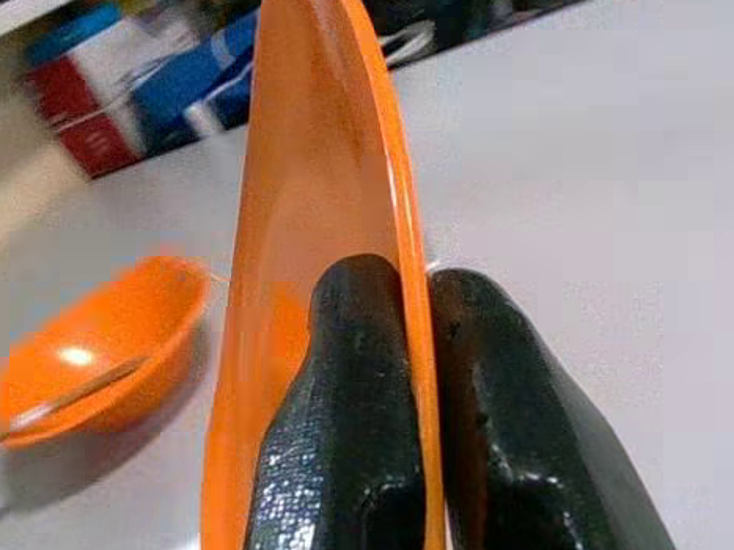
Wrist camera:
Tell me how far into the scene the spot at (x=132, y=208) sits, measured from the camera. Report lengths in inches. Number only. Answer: 34.9
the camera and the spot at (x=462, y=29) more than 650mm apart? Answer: yep
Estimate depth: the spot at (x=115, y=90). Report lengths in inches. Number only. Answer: 42.2
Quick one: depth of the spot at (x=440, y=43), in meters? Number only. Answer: 0.919
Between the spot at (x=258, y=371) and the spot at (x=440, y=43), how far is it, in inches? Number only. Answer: 32.0
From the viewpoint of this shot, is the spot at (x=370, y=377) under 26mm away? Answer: nope
